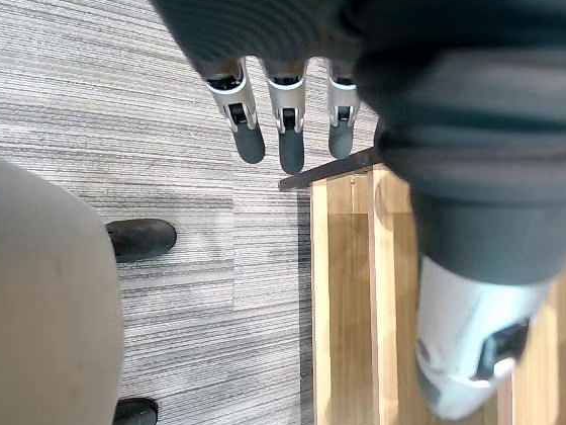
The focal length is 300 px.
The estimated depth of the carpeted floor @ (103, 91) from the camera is 21 inches.
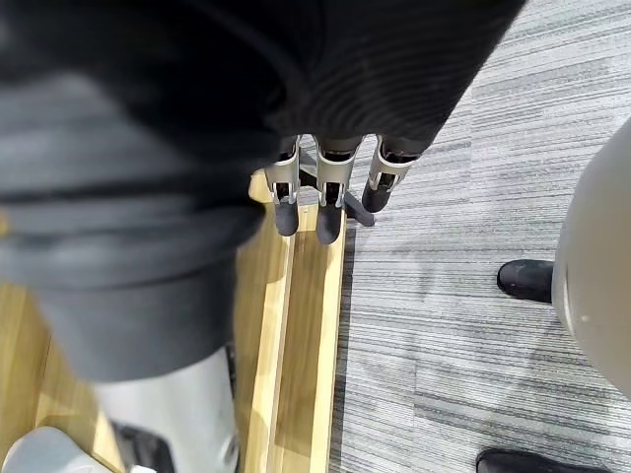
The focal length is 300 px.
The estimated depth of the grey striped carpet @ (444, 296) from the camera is 22 inches.
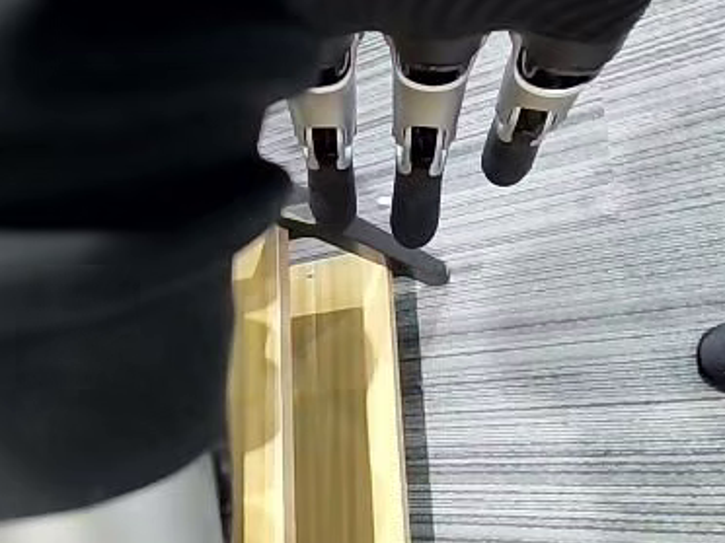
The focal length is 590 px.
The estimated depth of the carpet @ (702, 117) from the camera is 22 inches.
